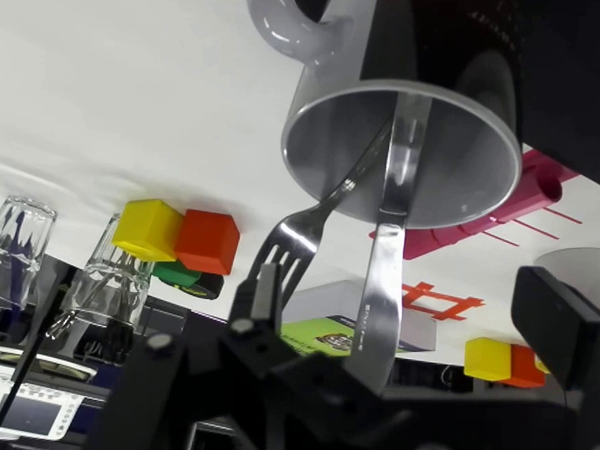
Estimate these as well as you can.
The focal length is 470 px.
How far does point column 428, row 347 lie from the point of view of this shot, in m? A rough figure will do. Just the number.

0.65

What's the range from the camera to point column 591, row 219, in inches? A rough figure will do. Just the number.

14

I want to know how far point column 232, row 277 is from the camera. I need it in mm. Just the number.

663

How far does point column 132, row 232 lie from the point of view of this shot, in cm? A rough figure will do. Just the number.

48

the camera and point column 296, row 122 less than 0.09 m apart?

no

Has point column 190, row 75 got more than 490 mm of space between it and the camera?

no

